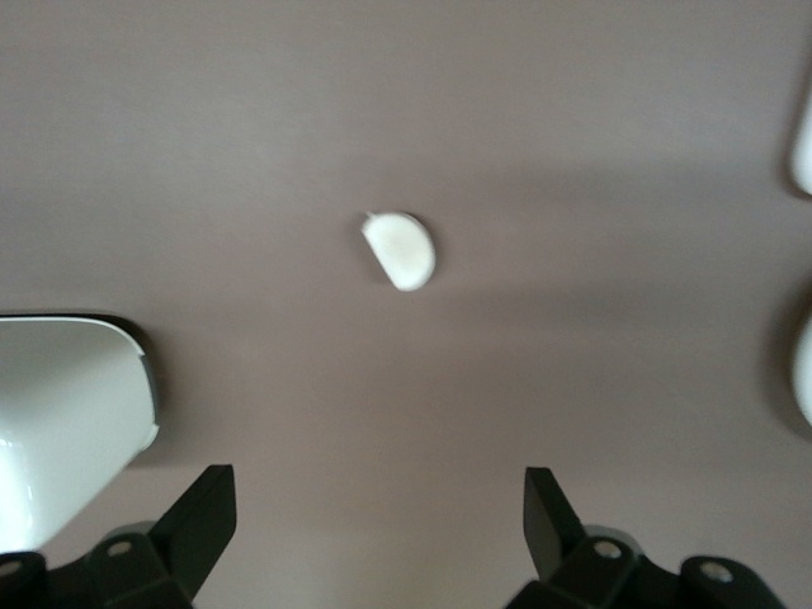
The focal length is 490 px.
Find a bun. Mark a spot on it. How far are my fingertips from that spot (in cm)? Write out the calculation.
Where the fingertips would meet: pixel (379, 495), depth ≈ 16.4 cm
Bun: pixel (401, 249), depth ≈ 37.6 cm
Ahead = object depth - fingertip depth = 37.6 - 16.4 = 21.2 cm
Right of the fingertips ≈ 0.4 cm
Down from the fingertips ≈ -10.9 cm
Straight-line distance = sqrt(ahead^2 + right^2 + down^2) = sqrt(21.2^2 + 0.4^2 + (-10.9)^2) = 23.8 cm
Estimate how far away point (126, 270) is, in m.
0.42
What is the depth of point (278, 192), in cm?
40.0
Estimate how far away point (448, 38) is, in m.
0.37
